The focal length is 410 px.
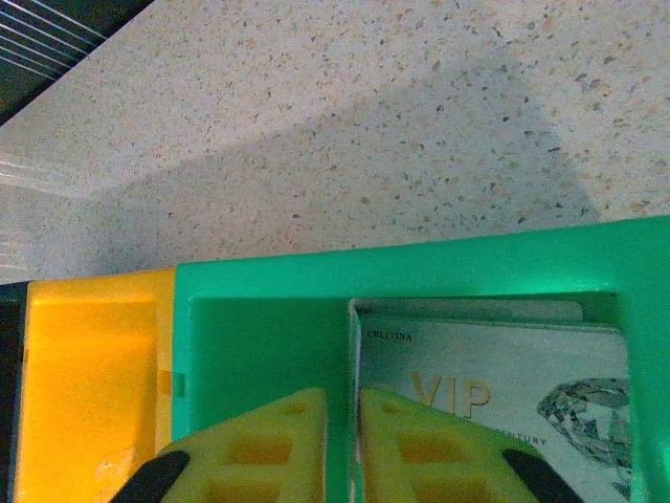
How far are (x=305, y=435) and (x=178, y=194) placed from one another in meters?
0.230

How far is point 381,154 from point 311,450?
0.447 feet

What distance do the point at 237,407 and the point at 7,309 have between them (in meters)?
0.165

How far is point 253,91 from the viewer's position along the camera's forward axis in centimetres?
22.8

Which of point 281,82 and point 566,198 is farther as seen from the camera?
point 281,82

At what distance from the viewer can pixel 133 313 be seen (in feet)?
0.705

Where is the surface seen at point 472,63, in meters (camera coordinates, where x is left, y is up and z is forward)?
(-0.052, 0.073, 0.155)

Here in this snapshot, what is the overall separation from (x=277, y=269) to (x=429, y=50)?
0.401 ft

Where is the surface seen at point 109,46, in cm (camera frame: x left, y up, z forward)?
(19.2, 17.7, 34.3)

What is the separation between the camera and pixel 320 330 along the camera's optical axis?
0.497ft

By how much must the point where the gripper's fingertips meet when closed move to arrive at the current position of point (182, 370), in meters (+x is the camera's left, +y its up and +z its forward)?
(0.045, 0.002, 0.023)

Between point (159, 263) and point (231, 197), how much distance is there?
80 millimetres

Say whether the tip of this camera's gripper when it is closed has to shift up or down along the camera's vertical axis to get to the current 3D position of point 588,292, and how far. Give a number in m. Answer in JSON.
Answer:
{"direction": "up", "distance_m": 0.029}

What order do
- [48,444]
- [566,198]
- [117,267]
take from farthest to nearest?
[117,267], [48,444], [566,198]

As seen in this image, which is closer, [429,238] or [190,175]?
[429,238]

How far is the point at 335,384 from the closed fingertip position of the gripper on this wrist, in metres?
0.062

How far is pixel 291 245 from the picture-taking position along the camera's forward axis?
7.97 inches

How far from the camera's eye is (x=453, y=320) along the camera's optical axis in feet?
0.437

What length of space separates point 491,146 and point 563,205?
0.109ft

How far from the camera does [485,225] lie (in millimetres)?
148

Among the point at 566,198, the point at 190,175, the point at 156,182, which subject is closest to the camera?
the point at 566,198

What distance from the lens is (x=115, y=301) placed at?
0.146 meters

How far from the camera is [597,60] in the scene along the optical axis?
0.131m

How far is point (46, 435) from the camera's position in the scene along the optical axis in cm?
18.2

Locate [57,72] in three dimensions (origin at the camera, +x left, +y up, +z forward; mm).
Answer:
(280, 183, 406)

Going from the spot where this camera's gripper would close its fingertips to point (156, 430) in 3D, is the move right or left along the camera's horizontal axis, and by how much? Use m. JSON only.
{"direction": "left", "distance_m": 0.056}

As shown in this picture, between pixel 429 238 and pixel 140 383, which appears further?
pixel 140 383
